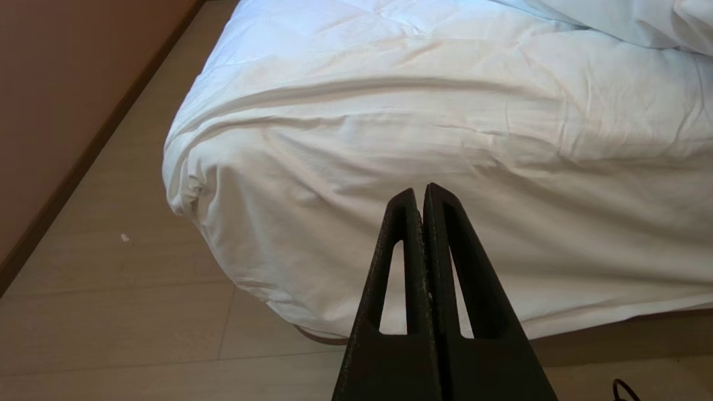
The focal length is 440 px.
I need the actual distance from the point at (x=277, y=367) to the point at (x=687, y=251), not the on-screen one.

709 millimeters

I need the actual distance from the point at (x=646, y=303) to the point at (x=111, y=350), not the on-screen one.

986 millimeters

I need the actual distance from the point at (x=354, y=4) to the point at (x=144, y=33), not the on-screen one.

1533 millimeters

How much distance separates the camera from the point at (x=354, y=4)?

628 millimeters

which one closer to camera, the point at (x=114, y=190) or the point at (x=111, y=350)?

the point at (x=111, y=350)

